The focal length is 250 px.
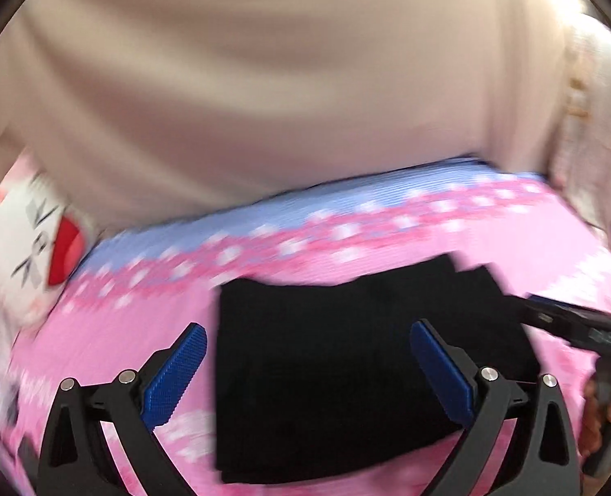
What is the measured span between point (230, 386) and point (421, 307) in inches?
9.10

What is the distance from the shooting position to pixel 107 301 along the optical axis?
357mm

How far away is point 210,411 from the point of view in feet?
0.68

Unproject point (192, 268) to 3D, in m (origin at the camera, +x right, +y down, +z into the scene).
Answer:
(-0.192, 0.034, 0.396)

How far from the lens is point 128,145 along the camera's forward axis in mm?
332

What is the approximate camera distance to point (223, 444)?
177 mm

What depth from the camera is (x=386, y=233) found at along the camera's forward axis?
0.39 m

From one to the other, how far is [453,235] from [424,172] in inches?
8.05

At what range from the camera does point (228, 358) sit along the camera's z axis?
252 mm

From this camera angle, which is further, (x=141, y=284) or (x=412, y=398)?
(x=141, y=284)

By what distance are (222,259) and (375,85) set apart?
35.9cm

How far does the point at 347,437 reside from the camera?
0.17 m

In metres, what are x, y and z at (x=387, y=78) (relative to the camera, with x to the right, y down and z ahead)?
(0.117, -0.242, 0.286)

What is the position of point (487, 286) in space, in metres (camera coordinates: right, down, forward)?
(0.242, 0.050, 0.268)

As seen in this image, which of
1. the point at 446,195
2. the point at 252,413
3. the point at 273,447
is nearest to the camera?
the point at 273,447

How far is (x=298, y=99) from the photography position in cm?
29.7

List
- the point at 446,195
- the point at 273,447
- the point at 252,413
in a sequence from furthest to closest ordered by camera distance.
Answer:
the point at 446,195 > the point at 252,413 > the point at 273,447

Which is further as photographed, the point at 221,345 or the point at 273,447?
the point at 221,345

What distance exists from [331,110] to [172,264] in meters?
0.37

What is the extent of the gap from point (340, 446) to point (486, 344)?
0.609 ft

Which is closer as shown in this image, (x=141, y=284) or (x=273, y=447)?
(x=273, y=447)

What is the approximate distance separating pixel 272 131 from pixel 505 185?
52.8 centimetres

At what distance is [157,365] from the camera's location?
0.07 m
